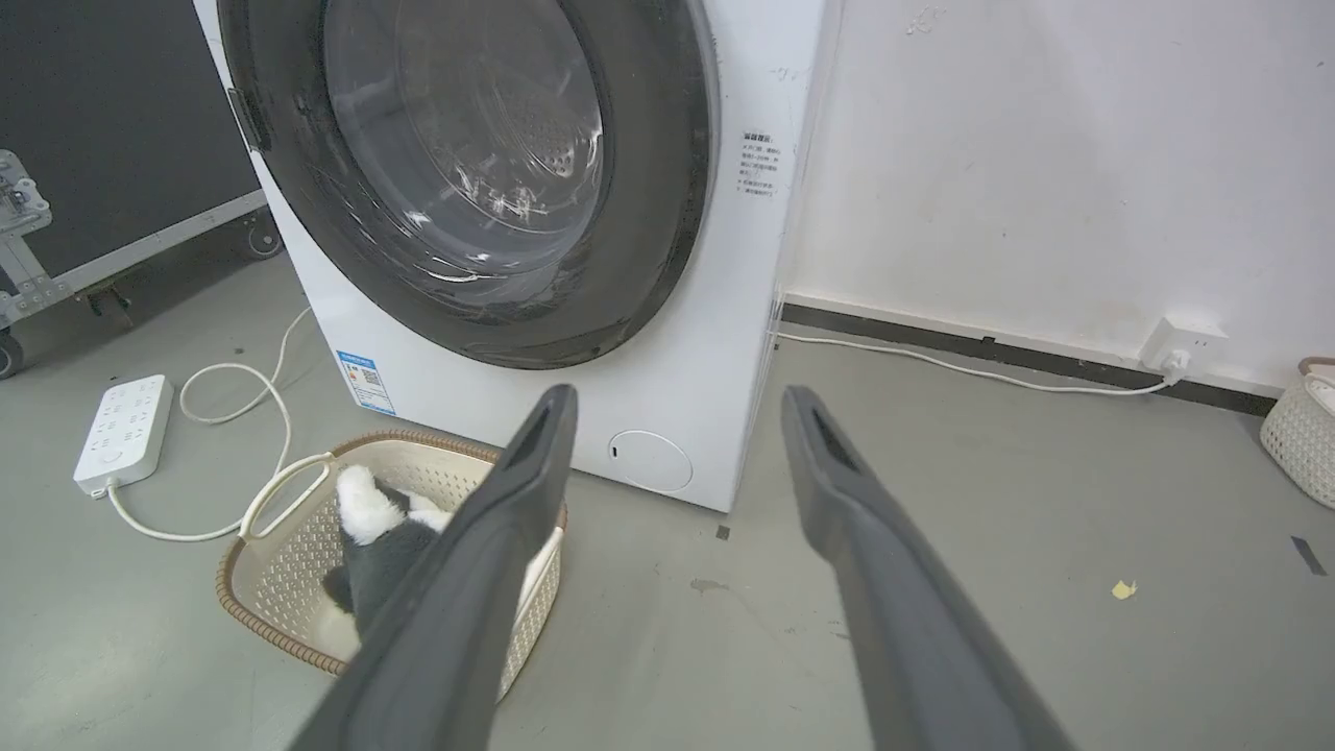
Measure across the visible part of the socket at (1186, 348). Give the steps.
Real size ≈ 11.1 cm
Edge pixels: (1149, 339), (1219, 356)
Size in pixels = sqrt((1219 - 1149)^2 + (356 - 339)^2) = 72 px
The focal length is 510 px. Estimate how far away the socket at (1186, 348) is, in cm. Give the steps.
Depth = focal length * real size / size in pixels = 510 * 11.1 / 72 = 78.6 cm
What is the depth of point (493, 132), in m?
0.515
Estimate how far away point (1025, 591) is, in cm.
62.5
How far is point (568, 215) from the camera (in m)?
0.524
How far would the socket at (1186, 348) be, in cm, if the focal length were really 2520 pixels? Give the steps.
Depth = focal length * real size / size in pixels = 2520 * 11.1 / 72 = 388.5 cm
